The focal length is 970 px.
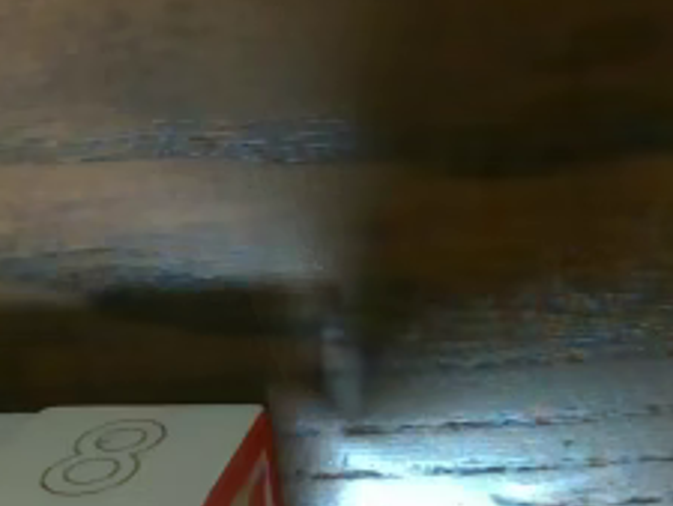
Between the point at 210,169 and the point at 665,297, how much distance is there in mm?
51

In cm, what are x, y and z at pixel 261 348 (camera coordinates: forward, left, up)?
(11.5, 0.9, -1.1)

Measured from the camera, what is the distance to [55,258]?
0.117 m

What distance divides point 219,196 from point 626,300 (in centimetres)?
4.6

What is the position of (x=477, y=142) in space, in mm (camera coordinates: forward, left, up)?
(105, -14, 11)

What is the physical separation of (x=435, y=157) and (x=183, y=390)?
0.042 meters

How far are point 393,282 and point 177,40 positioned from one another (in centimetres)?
3.6

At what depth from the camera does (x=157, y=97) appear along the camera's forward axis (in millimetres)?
109

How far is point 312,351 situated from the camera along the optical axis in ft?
0.373

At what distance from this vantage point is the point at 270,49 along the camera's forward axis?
106 mm

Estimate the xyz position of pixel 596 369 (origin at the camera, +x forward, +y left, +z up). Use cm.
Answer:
(10.8, -2.8, -1.3)

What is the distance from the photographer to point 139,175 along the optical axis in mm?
112

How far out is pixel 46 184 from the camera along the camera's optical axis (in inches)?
4.51

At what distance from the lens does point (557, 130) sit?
10.3 centimetres

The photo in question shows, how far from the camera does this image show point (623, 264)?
10.5 centimetres

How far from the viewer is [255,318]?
4.49 inches

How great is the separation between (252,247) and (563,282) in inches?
1.35

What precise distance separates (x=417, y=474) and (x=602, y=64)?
50 mm
